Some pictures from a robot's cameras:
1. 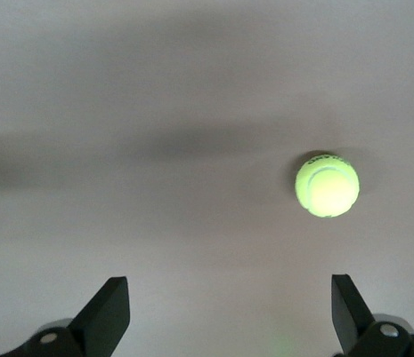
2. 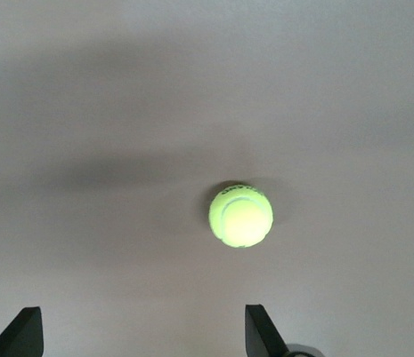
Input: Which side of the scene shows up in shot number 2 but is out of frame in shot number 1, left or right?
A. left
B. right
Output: B.
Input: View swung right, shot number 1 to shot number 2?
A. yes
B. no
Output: A.
